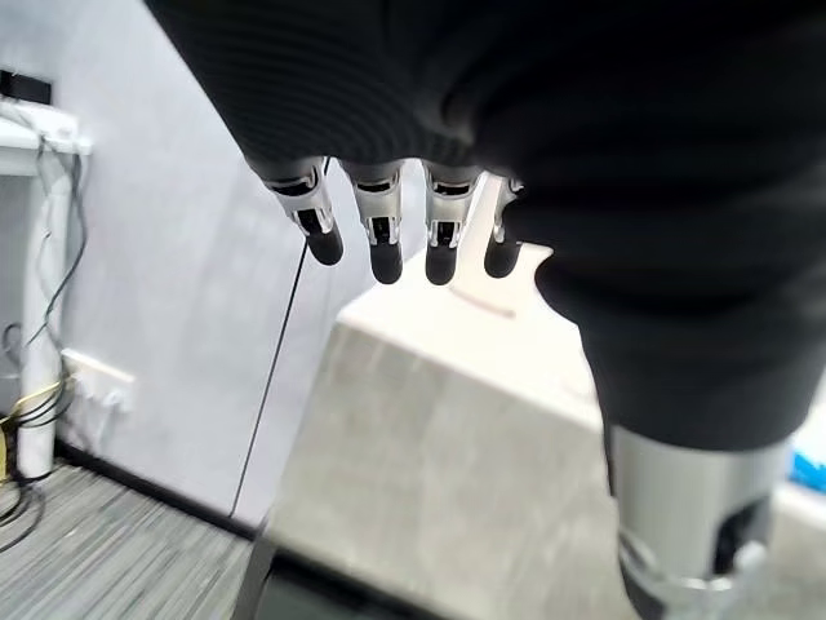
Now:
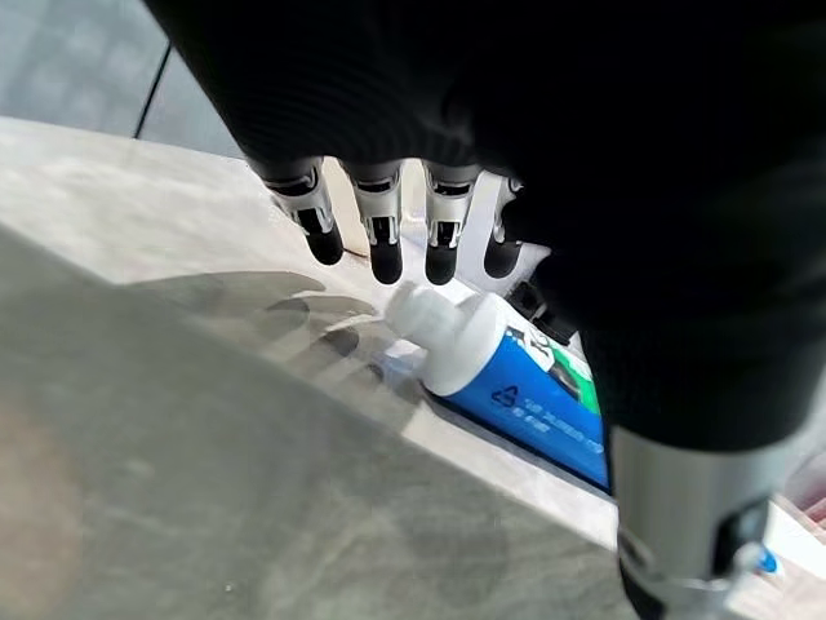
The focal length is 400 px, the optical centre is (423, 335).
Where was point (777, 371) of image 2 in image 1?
on the gripper
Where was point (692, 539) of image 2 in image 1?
on the gripper
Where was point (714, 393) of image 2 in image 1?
on the gripper
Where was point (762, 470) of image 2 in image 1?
on the gripper
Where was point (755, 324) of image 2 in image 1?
on the gripper
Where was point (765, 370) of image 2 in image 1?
on the gripper
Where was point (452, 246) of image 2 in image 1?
on the gripper
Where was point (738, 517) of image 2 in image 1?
on the gripper
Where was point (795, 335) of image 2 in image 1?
on the gripper
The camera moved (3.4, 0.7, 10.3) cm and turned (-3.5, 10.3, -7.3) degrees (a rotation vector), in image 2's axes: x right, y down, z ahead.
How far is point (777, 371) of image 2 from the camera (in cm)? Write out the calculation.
Same point in image 1: it moves with the camera, so can't triangulate
Estimated depth ≈ 4.4 cm
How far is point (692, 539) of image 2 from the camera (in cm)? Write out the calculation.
Same point in image 1: it moves with the camera, so can't triangulate
Estimated depth ≈ 7.0 cm
